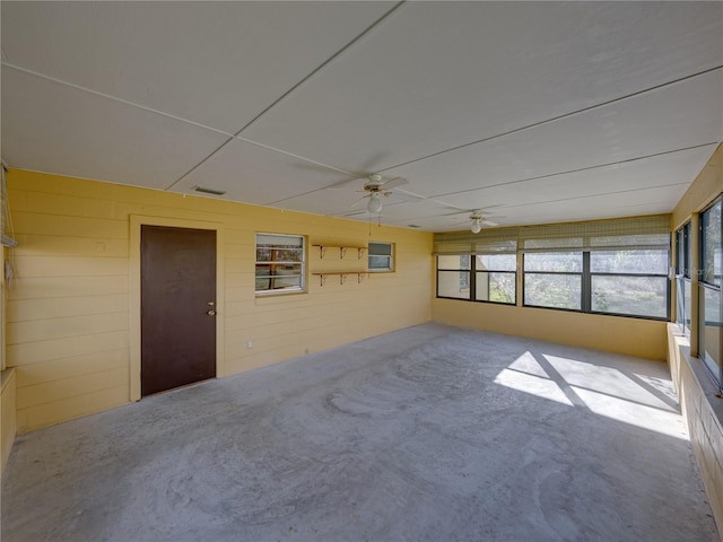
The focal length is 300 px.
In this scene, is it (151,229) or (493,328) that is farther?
(493,328)

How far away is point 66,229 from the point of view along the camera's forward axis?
9.49ft

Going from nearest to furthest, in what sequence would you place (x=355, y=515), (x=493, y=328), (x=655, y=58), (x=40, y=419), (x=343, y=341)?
(x=655, y=58) < (x=355, y=515) < (x=40, y=419) < (x=343, y=341) < (x=493, y=328)

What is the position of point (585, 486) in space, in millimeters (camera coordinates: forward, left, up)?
(2102, -1576, -1513)

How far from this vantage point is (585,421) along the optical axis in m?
2.91

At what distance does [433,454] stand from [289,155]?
264 centimetres

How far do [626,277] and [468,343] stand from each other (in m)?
2.89

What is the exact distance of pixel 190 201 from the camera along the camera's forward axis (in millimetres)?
3715

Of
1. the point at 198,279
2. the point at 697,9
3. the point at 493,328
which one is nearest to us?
the point at 697,9

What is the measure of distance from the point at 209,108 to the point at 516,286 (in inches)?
252

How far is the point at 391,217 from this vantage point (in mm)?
5258

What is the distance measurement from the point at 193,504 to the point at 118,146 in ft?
8.18

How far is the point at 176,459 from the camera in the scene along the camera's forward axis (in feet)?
7.73

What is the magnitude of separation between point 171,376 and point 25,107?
2946mm

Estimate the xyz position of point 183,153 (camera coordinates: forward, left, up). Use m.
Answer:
(2.26, 1.34, 0.89)

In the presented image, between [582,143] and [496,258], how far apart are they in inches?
195

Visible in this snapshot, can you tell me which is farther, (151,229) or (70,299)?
(151,229)

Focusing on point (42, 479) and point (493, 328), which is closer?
point (42, 479)

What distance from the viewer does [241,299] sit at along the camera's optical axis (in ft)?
13.7

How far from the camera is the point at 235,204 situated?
4102 mm

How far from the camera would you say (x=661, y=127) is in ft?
5.86

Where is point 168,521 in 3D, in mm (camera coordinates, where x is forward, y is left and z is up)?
(1801, 1160, -1507)

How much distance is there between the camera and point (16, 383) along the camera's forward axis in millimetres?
2645
